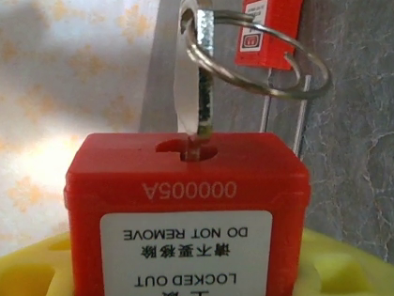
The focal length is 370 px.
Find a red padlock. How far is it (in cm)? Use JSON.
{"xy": [186, 200], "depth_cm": 5.6}
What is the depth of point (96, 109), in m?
0.577
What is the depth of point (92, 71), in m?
0.566
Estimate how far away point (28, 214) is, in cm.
57.6
